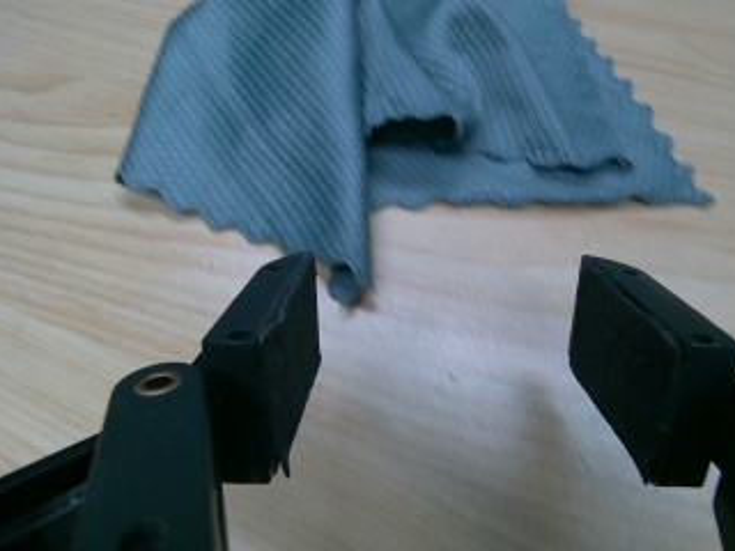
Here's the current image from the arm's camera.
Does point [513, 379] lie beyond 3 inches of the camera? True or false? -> True.
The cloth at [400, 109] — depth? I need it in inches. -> 5.6 inches.
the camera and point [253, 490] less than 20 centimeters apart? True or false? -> True.
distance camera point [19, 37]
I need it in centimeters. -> 21.4 centimeters.
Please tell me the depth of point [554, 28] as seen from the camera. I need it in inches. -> 7.2 inches.
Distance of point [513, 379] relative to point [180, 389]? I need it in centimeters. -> 7.8 centimeters.
